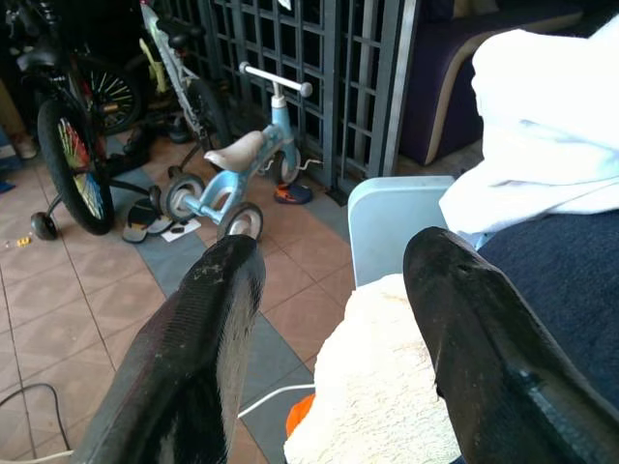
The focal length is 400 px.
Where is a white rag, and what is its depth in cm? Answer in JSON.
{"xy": [546, 89], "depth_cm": 17.4}
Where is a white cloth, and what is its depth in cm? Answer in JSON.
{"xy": [377, 411], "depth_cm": 24.3}
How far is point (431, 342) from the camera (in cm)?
8.7
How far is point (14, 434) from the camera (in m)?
0.852
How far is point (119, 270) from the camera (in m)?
1.180
